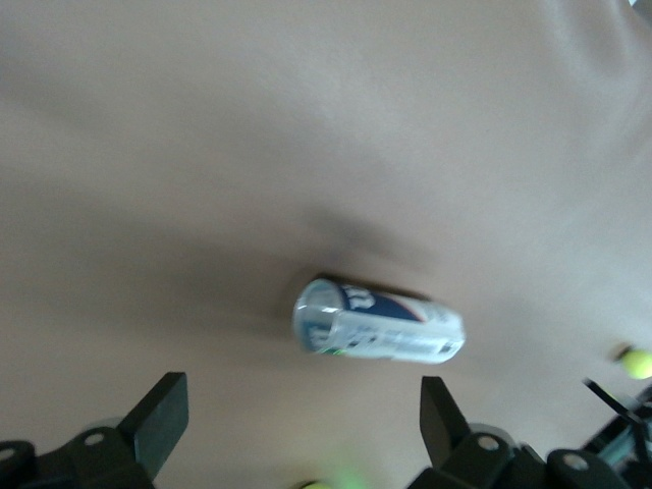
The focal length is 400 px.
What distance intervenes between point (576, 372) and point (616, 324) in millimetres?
145

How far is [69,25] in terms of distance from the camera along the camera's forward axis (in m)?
0.238

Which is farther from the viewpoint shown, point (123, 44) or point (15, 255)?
point (15, 255)

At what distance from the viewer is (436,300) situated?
53.9 cm

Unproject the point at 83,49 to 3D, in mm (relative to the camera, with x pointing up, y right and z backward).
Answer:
(125, -154, -245)

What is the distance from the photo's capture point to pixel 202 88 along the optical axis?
284 mm

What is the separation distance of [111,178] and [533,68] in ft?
1.323

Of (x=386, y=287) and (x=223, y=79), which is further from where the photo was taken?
(x=386, y=287)

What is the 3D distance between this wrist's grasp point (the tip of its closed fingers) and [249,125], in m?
0.224

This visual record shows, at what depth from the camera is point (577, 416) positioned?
1096 mm

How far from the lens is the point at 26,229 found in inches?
11.26

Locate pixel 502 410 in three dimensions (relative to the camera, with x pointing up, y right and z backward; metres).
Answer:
(-0.348, 0.375, -0.846)

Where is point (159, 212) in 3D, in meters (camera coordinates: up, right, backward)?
(0.030, -0.138, -0.319)

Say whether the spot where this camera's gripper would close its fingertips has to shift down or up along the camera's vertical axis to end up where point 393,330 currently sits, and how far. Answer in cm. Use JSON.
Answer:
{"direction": "down", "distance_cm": 2.5}

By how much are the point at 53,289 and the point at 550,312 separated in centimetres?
73.0

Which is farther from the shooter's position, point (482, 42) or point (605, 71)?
point (605, 71)

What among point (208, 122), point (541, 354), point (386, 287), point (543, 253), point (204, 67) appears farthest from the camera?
point (541, 354)

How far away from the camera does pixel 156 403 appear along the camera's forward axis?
0.127 m

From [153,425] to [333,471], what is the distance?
0.640 meters

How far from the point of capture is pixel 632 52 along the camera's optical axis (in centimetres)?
43.9

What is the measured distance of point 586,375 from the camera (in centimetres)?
95.0

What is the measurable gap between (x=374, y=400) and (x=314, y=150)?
422mm

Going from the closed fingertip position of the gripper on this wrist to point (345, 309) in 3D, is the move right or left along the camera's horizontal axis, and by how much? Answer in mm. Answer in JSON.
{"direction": "right", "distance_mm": 27}

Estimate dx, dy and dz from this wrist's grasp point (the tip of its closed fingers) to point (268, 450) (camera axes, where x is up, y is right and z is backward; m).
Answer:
(-0.226, -0.076, -0.396)

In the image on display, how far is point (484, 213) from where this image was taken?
485 mm

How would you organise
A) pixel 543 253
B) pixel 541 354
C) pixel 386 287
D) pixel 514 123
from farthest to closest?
1. pixel 541 354
2. pixel 543 253
3. pixel 386 287
4. pixel 514 123

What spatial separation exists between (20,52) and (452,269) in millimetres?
471
